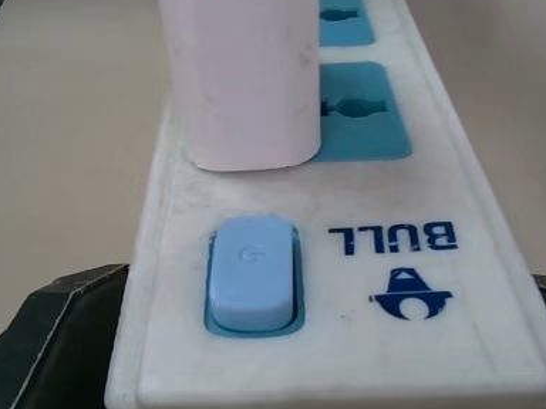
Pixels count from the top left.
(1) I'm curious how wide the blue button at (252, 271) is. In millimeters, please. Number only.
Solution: 11
